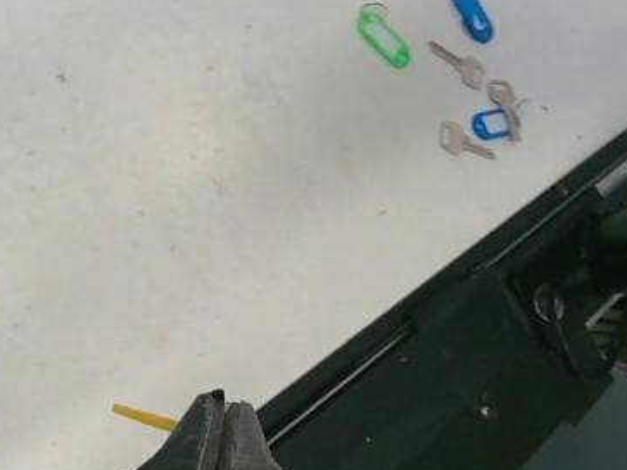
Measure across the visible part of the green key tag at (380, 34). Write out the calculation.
True size ≈ 4.9 cm
Endpoints: (364, 9), (402, 67)
Apparent size = √((402 - 364)² + (67 - 9)²) = 69 px
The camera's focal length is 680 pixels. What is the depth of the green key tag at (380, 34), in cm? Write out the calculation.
Depth = focal length × true size / apparent size = 680 × 4.9 / 69 = 48.3 cm
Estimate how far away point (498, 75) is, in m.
0.533
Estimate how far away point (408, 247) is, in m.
0.472
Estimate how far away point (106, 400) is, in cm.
36.9
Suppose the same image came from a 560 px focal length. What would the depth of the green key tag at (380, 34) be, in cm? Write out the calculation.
Depth = focal length × true size / apparent size = 560 × 4.9 / 69 = 39.8 cm
